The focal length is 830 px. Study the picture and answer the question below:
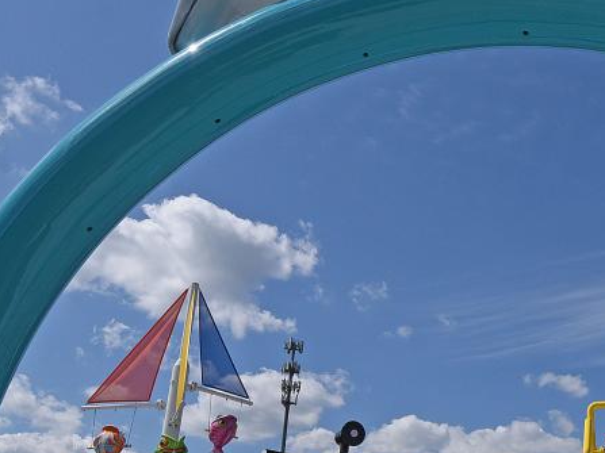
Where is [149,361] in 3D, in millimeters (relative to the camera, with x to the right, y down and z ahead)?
(-1881, 1797, 11467)

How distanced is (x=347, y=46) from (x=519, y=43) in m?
0.62

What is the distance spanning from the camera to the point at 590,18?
277 centimetres

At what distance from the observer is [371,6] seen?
297 cm

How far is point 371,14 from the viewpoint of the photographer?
2.98 metres

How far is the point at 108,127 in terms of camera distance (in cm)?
311

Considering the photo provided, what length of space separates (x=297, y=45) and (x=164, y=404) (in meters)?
8.69

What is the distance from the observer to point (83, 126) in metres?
3.18

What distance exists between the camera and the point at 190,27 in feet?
11.7

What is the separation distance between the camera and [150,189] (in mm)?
3189

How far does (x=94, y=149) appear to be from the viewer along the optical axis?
10.2 ft

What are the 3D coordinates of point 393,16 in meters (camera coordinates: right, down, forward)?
(0.33, -0.73, 2.98)

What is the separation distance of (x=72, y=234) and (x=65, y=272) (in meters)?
0.13

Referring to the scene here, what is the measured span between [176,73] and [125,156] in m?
0.33

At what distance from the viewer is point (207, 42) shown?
312cm

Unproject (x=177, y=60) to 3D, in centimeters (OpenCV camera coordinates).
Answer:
(-39, -56, 313)
